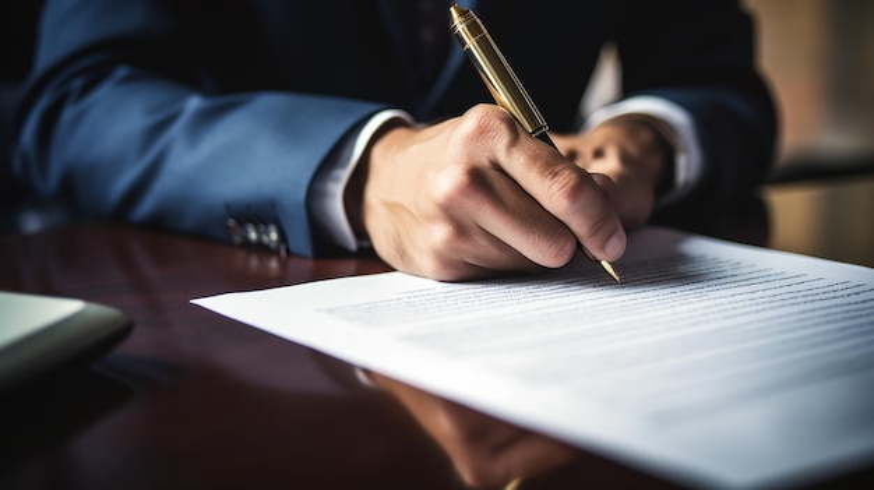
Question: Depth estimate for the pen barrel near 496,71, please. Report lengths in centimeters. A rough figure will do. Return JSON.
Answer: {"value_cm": 60}

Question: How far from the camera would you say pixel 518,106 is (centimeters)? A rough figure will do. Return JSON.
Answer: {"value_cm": 60}

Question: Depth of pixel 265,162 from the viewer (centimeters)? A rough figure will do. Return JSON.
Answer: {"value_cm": 71}

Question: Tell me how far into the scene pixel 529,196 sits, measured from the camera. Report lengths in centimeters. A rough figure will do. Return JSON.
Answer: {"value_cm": 58}

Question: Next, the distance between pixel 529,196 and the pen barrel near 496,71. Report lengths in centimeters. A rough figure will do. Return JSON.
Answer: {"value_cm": 7}

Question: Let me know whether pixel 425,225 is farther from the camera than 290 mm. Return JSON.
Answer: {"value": true}

